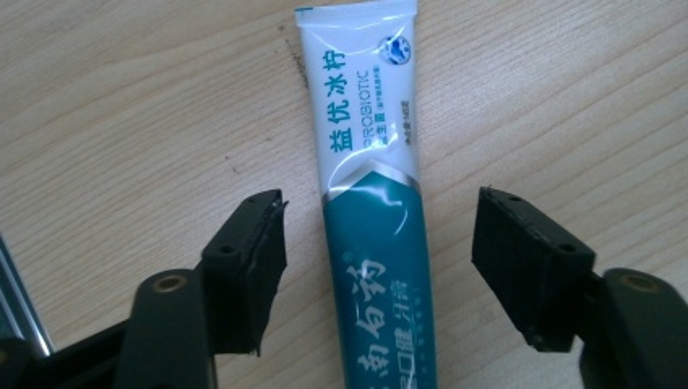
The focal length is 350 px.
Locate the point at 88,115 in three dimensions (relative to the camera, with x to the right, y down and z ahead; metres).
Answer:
(-0.110, -0.034, 0.150)

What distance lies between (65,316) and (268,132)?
117 millimetres

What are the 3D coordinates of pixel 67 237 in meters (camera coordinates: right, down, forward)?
(-0.118, 0.018, 0.149)

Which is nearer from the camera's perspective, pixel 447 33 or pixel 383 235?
pixel 383 235

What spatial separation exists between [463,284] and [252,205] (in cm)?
8.7

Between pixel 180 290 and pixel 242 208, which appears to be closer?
pixel 180 290

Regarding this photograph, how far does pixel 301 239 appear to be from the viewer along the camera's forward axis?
0.459 feet

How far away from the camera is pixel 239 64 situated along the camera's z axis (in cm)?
14.5

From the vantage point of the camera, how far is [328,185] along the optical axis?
4.81 inches

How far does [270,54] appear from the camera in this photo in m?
0.144

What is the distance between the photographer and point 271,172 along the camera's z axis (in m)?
0.142

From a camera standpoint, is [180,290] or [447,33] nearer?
[180,290]

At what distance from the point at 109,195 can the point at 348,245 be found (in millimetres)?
107

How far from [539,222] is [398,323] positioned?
5.6 centimetres

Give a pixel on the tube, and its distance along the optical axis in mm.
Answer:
(370, 195), 118 mm

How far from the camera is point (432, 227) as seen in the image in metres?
0.135

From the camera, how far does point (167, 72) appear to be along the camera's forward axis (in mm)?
148

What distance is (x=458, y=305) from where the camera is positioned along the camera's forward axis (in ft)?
0.437
